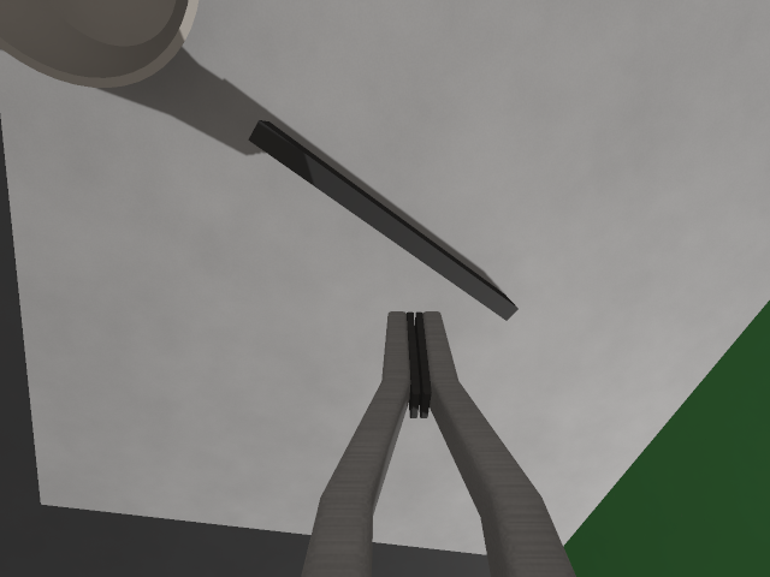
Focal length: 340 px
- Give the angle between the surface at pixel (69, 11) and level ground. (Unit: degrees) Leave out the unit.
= 0
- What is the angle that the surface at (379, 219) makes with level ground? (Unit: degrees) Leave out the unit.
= 1
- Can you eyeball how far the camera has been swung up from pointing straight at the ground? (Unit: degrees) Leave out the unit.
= 25
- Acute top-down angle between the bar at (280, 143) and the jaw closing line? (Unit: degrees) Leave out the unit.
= 37
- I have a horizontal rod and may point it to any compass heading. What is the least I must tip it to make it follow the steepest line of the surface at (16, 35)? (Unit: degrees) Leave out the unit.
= 61
